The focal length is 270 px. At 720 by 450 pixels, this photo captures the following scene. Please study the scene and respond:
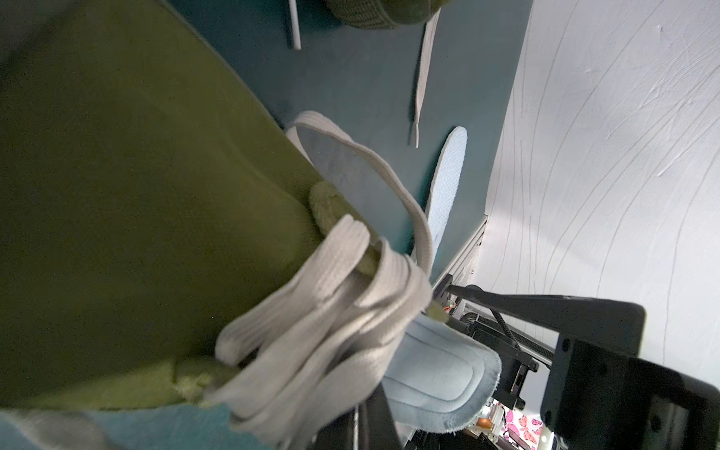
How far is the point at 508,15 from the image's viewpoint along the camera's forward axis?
13.28 inches

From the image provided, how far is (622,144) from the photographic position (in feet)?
1.462

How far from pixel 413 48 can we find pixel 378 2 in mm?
100

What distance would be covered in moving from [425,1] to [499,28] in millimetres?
290

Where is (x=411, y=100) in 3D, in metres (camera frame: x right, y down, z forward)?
(0.042, -0.096, 0.223)

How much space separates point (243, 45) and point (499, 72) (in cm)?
38.2

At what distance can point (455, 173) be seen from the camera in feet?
1.154

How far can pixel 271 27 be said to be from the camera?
0.376 feet

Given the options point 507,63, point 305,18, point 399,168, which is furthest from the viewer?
point 507,63

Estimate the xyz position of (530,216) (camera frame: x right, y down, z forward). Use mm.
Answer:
(359, -17, 583)

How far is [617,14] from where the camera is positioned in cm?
39.1

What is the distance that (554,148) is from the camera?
505mm

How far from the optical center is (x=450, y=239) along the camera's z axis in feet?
1.476

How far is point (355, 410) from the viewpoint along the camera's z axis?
0.070 metres

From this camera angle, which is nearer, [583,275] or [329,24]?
[329,24]

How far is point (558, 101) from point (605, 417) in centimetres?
49.3

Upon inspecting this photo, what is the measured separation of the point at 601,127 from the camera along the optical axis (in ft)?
1.486

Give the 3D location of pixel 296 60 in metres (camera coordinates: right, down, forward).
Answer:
(-0.031, -0.074, 0.129)

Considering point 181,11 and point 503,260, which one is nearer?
point 181,11

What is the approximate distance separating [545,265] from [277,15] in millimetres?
681

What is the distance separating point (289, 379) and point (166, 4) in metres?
0.116

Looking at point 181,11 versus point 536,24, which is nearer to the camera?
point 181,11

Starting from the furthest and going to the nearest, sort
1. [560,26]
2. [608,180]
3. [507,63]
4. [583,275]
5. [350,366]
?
1. [583,275]
2. [608,180]
3. [560,26]
4. [507,63]
5. [350,366]
